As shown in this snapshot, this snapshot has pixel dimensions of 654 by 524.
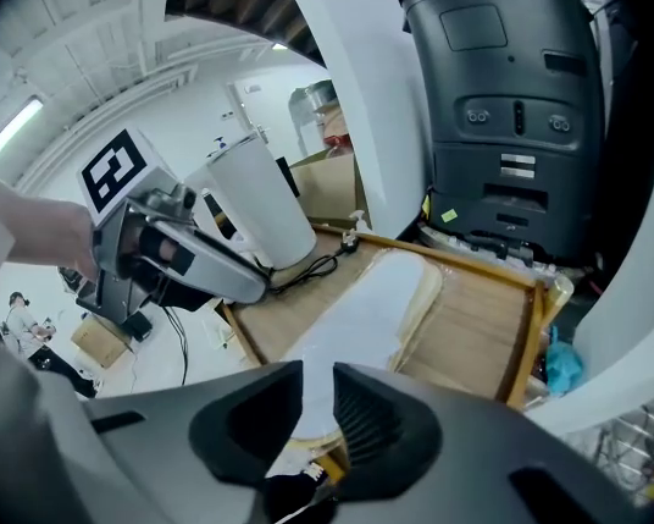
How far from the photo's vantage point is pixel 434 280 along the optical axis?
0.725 feet

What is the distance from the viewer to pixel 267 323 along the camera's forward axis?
289 mm

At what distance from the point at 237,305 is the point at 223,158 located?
0.899ft

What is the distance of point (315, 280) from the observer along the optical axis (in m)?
0.327

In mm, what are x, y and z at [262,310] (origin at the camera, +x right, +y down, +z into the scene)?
(-115, 87, 314)

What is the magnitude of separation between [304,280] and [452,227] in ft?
1.993

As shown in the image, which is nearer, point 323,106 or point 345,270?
point 345,270

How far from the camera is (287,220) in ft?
1.183

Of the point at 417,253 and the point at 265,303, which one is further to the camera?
the point at 265,303

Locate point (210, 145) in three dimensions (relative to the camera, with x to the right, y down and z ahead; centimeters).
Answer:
(-171.1, -175.9, 224.7)

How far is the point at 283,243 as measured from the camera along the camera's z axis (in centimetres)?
37.1

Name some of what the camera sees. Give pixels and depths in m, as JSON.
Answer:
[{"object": "slippers", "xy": [367, 307], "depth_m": 0.208}]

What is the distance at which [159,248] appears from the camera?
4.28 inches

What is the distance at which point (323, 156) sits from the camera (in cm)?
111.4

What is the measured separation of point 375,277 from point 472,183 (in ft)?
1.752

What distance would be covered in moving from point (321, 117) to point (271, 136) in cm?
220.2

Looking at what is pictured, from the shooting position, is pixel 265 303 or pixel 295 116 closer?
pixel 265 303

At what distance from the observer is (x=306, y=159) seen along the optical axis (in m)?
1.103
